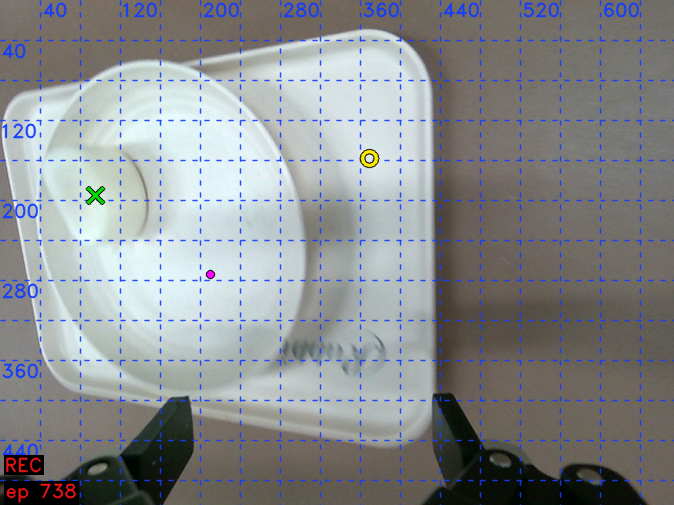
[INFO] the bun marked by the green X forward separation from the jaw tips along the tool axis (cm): 8.5
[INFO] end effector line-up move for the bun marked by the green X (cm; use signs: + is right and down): [-13.2, -8.5]
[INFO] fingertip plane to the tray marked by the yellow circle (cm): 6.1
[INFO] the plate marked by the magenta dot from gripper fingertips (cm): 13.0
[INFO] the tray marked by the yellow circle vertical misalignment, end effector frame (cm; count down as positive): -10.3
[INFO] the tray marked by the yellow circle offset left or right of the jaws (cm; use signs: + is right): 2.7
